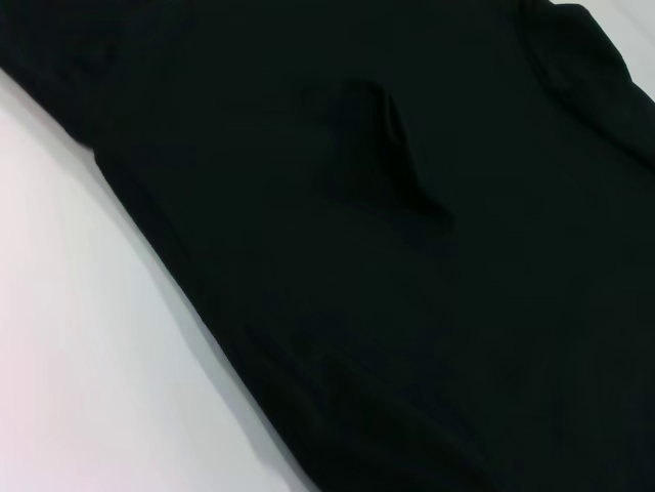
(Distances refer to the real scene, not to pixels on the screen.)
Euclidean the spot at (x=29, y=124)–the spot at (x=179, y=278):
87 mm
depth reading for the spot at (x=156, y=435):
196 mm
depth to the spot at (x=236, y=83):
307 mm
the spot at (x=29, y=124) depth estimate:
246 mm
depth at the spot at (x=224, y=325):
228 mm
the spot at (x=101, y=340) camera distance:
205 mm
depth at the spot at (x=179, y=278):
232 mm
